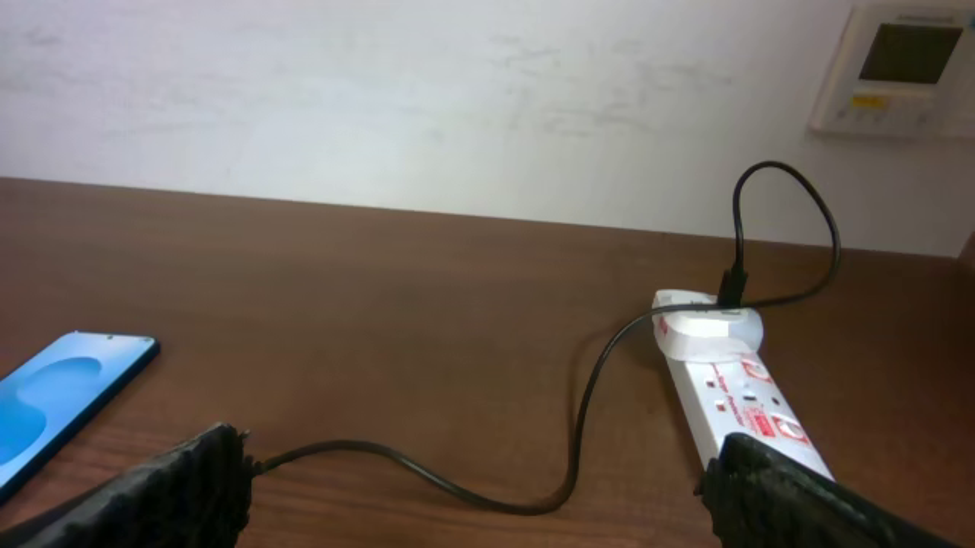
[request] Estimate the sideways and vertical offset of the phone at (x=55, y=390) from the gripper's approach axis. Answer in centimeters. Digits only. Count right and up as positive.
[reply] (-27.6, -12.9)
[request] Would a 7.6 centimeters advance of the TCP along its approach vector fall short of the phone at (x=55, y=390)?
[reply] Yes
